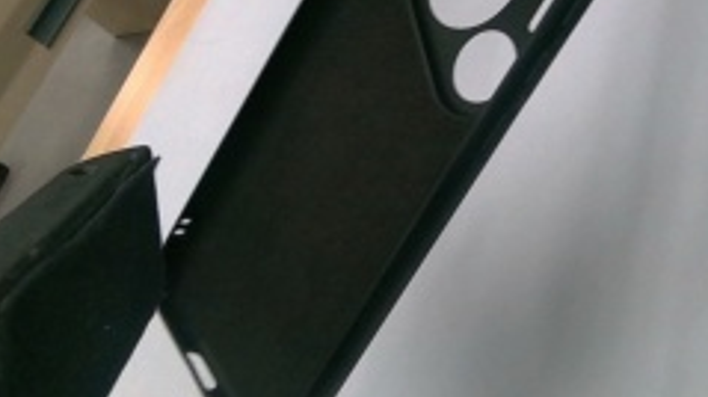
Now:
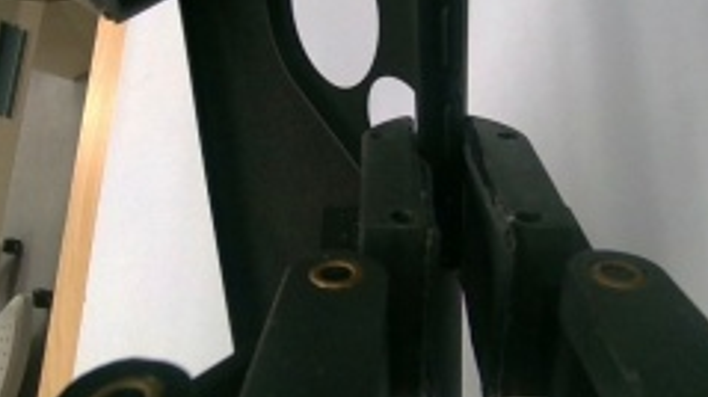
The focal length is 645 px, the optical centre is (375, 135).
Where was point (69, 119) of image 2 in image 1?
[98, 71]
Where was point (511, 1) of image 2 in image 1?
[578, 71]
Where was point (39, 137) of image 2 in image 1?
[64, 78]
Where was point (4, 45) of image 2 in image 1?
out of view
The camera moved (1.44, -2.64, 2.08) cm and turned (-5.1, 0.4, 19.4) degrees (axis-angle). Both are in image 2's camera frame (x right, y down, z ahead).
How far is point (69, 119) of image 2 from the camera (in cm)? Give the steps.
In image 1: (98, 71)
Lens distortion: small
Without the rotation = (98, 71) rotated by (5.1, -0.4, -19.4) degrees = (76, 111)
Disparity in y = 111 - 119 = -8 px, too small to triangulate
Depth by eye ≈ 201.5 cm
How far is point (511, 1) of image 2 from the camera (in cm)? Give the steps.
In image 1: (578, 71)
Lens distortion: small
Without the rotation = (578, 71) rotated by (5.1, -0.4, -19.4) degrees = (534, -51)
Disparity in y = -51 - 1 = -52 px
Pixels from centre = -51 - 135 = -186 px
Depth = (focal length * move down - pixels from centre * move ahead) / disparity = (645 * (-2.64) - (-186) * 2.08) / (-52) = (-1702.8 - (-386.88)) / (-52) = -1315.92 / (-52) = 25.3 cm
